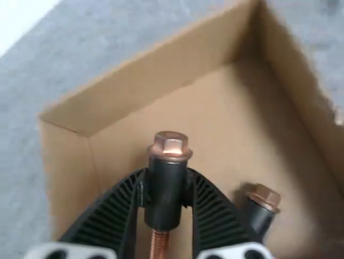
Say which is nearer to the lens: the spot at column 15, row 202 or the cardboard box seen at column 134, row 86. Tell me briefly.
The cardboard box seen at column 134, row 86, it seems.
If you stretched a string from the spot at column 29, row 119 straight to the cardboard box seen at column 134, row 86, how long would it be? Use mm. Tell me briefly.
Approximately 140 mm.
please estimate depth for the spot at column 188, row 107
Use mm. Tell me briefly.
That's 184 mm.
Would you say the spot at column 143, row 246 or the spot at column 29, row 119 is farther from the camera? Tell me briefly.
That would be the spot at column 29, row 119.
Is the spot at column 284, row 43 less than 70 mm from the camera? (yes/no)
No.
